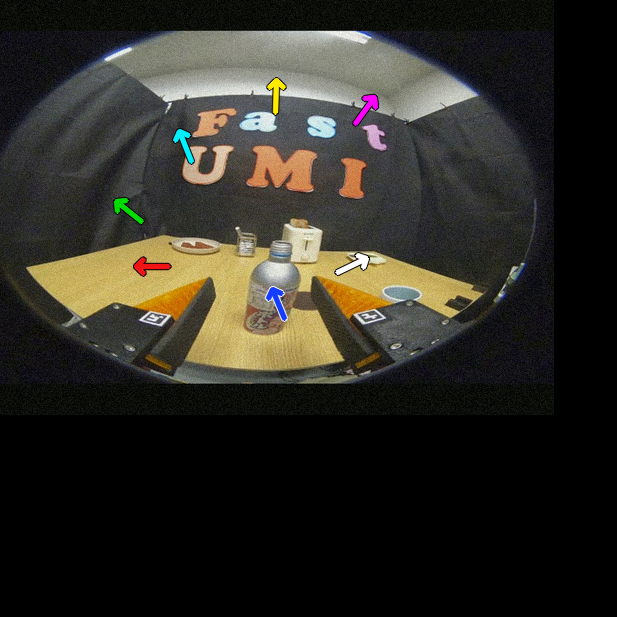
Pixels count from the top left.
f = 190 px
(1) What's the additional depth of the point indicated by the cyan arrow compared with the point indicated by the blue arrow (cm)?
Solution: 68.3 cm
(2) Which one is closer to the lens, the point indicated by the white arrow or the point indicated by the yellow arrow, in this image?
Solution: the point indicated by the white arrow
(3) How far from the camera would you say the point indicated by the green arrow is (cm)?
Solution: 70.5 cm
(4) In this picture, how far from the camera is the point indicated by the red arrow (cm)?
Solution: 38.3 cm
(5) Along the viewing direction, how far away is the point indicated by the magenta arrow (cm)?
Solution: 116.1 cm
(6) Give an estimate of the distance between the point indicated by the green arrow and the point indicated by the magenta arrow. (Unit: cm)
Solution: 199.3 cm
